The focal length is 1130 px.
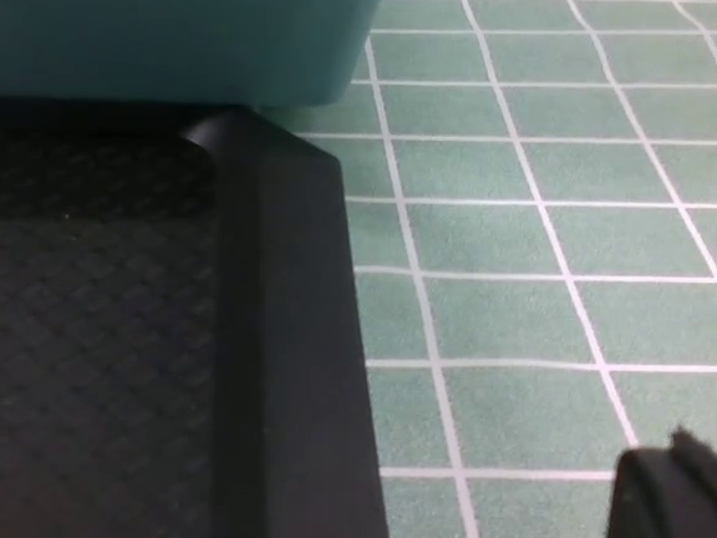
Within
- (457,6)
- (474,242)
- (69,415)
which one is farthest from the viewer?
(457,6)

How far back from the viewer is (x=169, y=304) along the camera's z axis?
33.4 cm

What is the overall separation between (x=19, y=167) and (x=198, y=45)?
0.074 metres

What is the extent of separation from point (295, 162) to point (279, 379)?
94 mm

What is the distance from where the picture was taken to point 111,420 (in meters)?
0.296

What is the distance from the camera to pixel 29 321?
321 mm

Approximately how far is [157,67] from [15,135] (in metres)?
0.057

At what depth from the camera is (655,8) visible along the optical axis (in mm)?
523

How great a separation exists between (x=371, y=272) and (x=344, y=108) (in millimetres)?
98

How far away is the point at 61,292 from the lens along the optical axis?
0.332 meters

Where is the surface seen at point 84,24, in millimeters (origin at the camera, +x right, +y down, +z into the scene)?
(-89, -80, 361)

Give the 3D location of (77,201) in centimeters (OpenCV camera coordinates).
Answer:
(-9.2, -2.2, 36.7)

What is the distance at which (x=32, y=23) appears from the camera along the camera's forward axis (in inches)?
14.17

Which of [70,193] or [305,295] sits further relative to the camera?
[70,193]

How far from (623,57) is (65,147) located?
0.785 feet

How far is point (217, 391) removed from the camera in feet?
1.009

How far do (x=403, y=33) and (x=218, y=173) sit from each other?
0.143 metres

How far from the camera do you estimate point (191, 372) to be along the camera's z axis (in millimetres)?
313

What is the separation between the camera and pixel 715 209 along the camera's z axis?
0.404 meters

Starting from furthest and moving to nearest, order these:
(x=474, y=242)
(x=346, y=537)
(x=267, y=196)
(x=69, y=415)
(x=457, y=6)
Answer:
(x=457, y=6) → (x=474, y=242) → (x=267, y=196) → (x=69, y=415) → (x=346, y=537)

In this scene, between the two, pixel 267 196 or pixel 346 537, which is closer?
pixel 346 537

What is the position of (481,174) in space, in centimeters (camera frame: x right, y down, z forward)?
(4.4, -3.4, 40.8)

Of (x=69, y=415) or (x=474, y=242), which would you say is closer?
(x=69, y=415)
